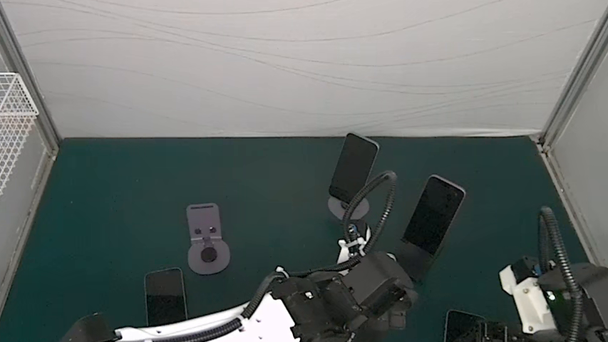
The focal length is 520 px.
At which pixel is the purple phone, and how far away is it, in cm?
(430, 226), 98.0 cm
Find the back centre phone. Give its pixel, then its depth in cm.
(356, 158), 101.3 cm
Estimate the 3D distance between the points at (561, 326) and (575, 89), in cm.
79.9
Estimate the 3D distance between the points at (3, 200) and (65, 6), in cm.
45.8
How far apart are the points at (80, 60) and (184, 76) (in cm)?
21.5
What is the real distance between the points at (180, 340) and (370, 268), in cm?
23.5
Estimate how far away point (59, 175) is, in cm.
120.6
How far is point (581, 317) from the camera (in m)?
0.510
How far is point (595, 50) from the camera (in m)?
1.066
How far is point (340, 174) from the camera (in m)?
1.047
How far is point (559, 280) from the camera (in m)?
0.505
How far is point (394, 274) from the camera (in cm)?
60.8
